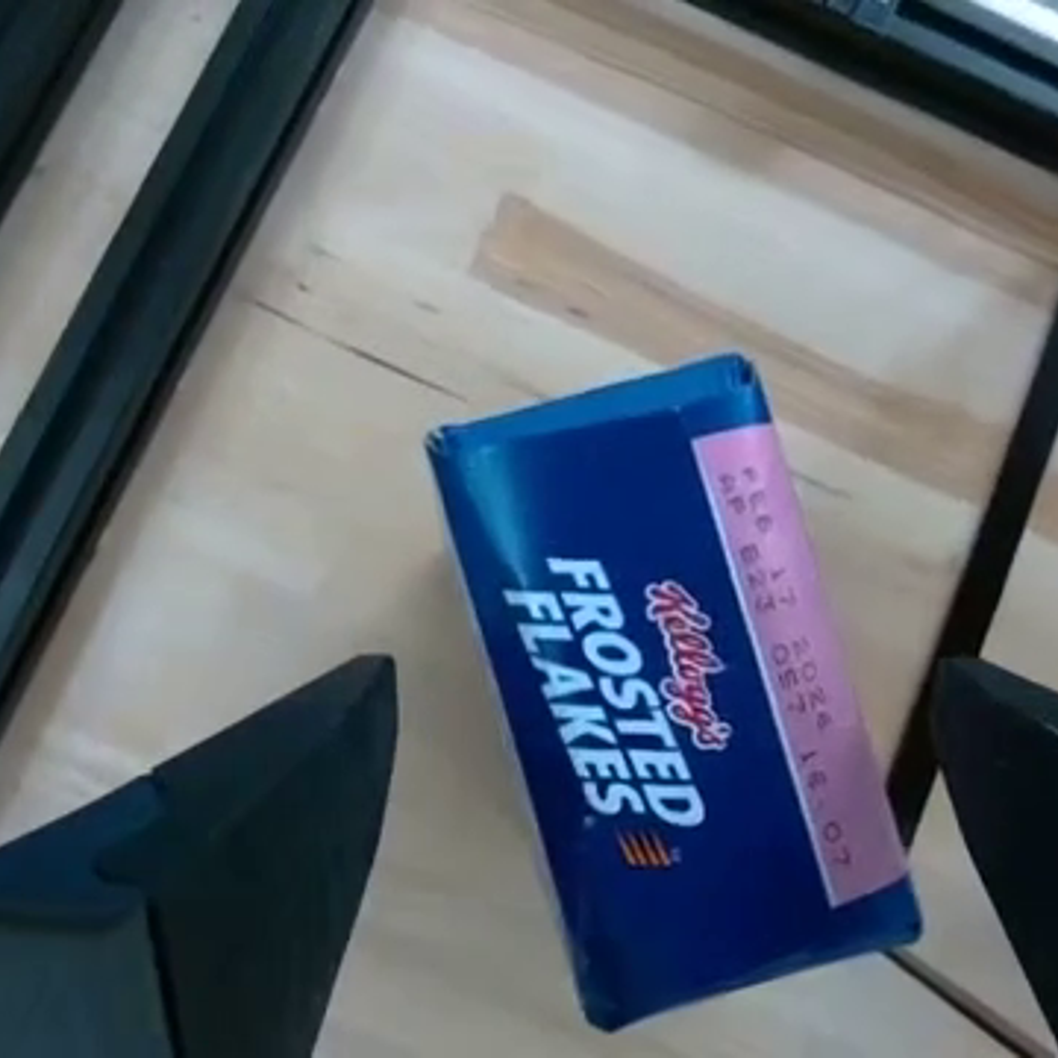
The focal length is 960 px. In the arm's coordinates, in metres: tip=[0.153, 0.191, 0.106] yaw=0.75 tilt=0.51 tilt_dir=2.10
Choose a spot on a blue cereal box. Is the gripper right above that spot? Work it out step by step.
Blue cereal box: pixel (718, 836)
Going straight down, the gripper lands at: (679, 703)
Offset right in the picture ≈ 0.003 m
Offset up in the picture ≈ -0.014 m
Picture right, in the arm's axes = (cos(yaw), sin(yaw)) = (cos(0.75), sin(0.75)) = (0.732, 0.682)
Picture up, in the arm's axes = (-sin(yaw), cos(yaw)) = (-0.682, 0.732)
Move = offset right × picture right + offset up × picture up = 0.003 × (0.732, 0.682) + (-0.014) × (-0.682, 0.732) = (0.012, -0.008) m
Target = tip + move = (0.153, 0.191) + (0.012, -0.008) = (0.165, 0.183) m
Length of the move = √(0.012² + (-0.008)²) = 0.014 m
Lined up (within 0.02 m)? 0.014 < 0.02, so yes
